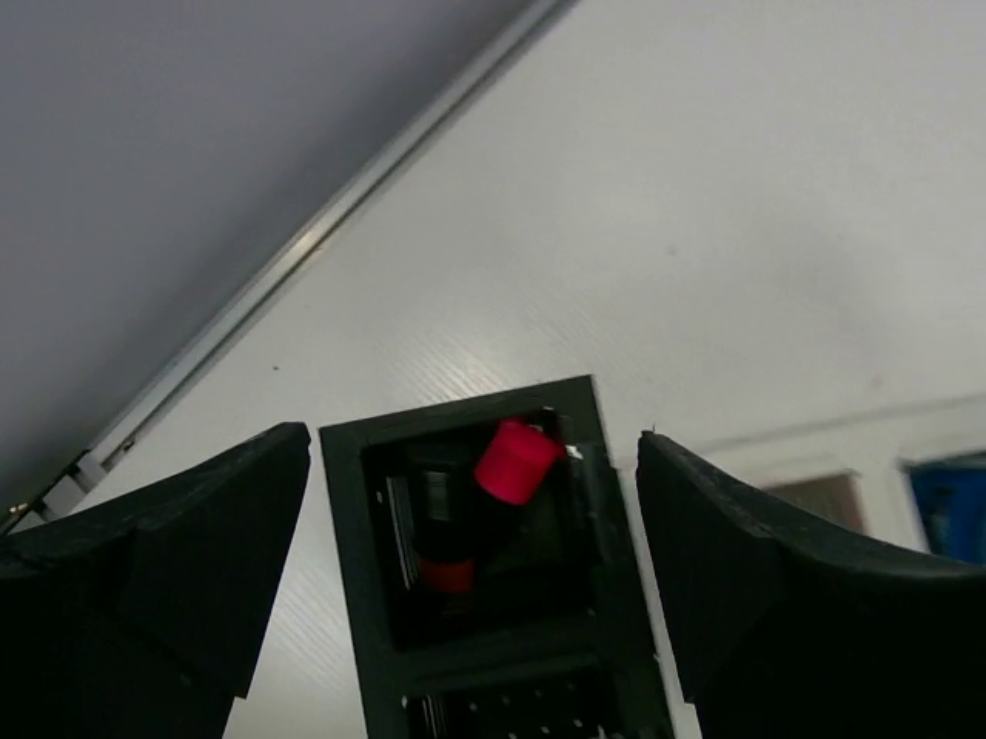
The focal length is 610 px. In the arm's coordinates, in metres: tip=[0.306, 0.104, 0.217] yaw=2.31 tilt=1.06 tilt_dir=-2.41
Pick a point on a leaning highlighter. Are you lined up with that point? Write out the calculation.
Leaning highlighter: pixel (515, 459)
Going straight down, the gripper lands at: (476, 457)
Offset right in the image ≈ 0.016 m
Offset up in the image ≈ 0.001 m
Image right, in the arm's axes = (cos(yaw), sin(yaw)) = (cos(2.31), sin(2.31)) = (-0.674, 0.739)
Image up, in the arm's axes = (-sin(yaw), cos(yaw)) = (-0.739, -0.674)
Move = offset right × image right + offset up × image up = 0.016 × (-0.674, 0.739) + 0.001 × (-0.739, -0.674) = (-0.012, 0.011) m
Goal = tip + move = (0.306, 0.104) + (-0.012, 0.011) = (0.294, 0.115) m
Length of the move = √((-0.012)² + 0.011²) = 0.016 m
Lined up (within 0.02 m)? 0.016 < 0.02, so yes
